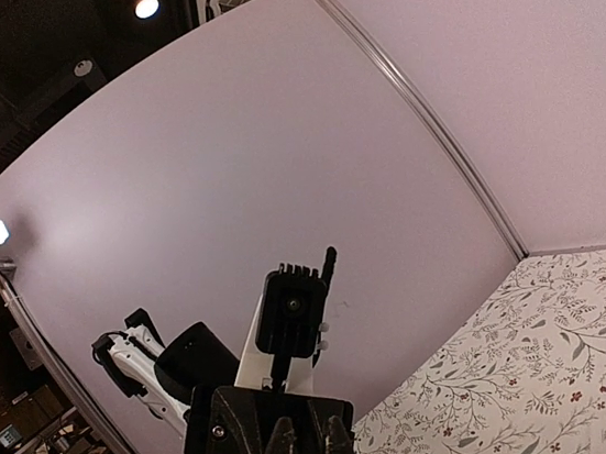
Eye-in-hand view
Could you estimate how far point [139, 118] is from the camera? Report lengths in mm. 760 mm
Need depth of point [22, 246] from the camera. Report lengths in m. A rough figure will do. 0.68 m
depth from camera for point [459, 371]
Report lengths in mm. 620 mm
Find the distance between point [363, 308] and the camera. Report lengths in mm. 789 mm
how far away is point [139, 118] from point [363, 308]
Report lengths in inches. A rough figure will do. 26 in
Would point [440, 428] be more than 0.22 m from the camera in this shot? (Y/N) Y
